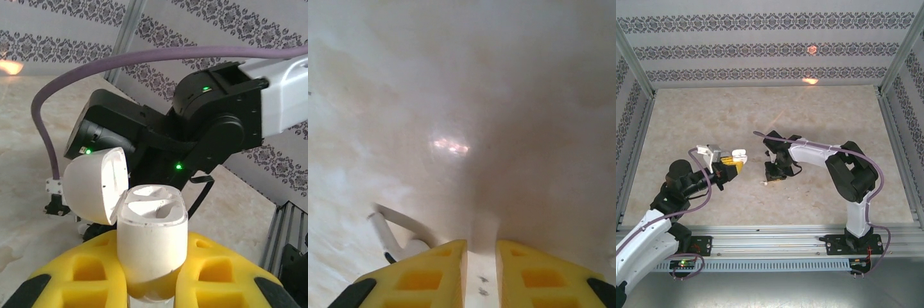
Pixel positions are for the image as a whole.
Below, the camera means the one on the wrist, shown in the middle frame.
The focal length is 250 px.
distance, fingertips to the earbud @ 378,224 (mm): 43
